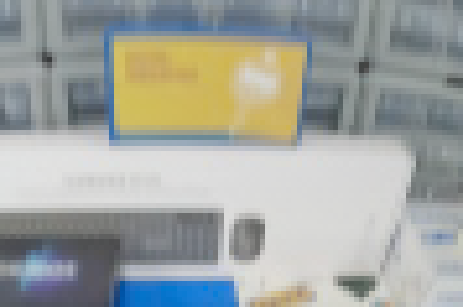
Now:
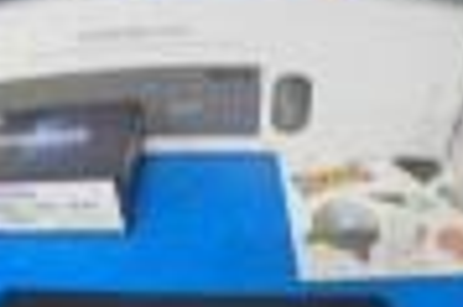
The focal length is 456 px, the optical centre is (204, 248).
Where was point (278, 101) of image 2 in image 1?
[236, 237]
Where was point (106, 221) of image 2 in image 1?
out of view
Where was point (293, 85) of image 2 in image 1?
[249, 225]
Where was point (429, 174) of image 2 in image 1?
[366, 289]
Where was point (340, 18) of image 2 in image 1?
[291, 169]
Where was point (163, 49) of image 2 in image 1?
[140, 195]
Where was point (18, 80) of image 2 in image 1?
[10, 212]
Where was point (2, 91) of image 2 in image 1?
out of view
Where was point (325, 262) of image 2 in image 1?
out of view
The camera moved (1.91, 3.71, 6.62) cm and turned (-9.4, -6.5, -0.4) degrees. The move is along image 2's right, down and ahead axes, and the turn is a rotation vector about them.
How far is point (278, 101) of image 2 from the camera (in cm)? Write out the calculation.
In image 1: (236, 237)
Lens distortion: too large to triangulate
Depth by eye ≈ 34.0 cm
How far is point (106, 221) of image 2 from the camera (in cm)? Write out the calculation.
In image 1: out of view, so can't triangulate
Depth by eye ≈ 31.2 cm
